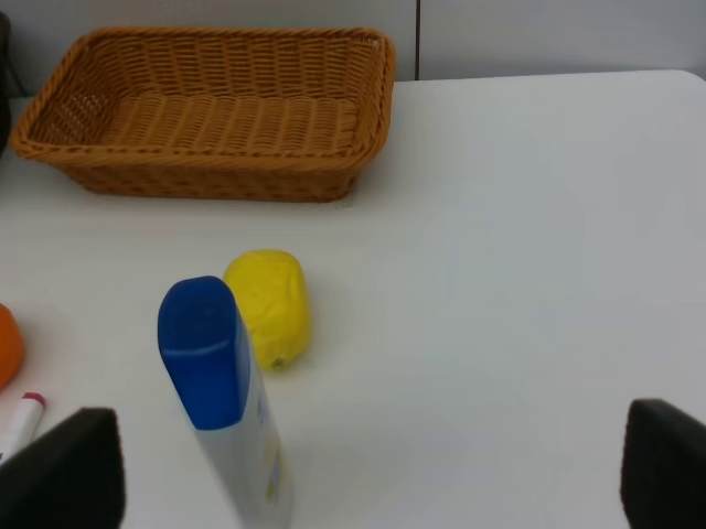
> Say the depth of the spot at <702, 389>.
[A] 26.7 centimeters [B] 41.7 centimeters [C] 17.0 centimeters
B
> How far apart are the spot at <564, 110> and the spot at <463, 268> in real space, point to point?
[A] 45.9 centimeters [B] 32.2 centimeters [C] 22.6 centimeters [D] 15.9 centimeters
C
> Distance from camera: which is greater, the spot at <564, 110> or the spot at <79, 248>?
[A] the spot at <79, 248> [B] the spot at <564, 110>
B
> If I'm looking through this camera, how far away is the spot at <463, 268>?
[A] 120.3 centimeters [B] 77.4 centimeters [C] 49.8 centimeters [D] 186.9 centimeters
C
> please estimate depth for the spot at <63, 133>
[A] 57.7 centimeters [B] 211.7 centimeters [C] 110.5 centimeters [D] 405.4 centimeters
A
